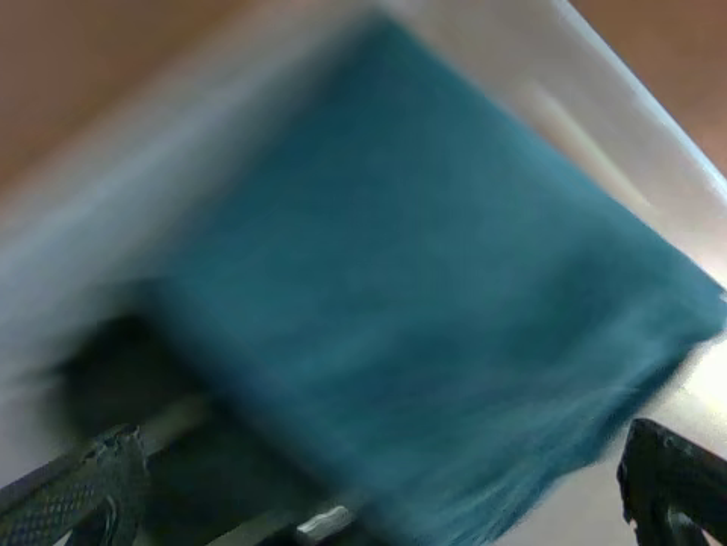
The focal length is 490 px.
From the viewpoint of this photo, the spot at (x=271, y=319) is 225 millimeters away.
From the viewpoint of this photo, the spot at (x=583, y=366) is 213 millimeters away.
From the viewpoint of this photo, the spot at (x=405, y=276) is 229 millimeters away.
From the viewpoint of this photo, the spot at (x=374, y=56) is 239 millimeters away.
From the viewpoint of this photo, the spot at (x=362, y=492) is 224 millimeters away.
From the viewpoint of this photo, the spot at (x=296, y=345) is 224 millimeters away.
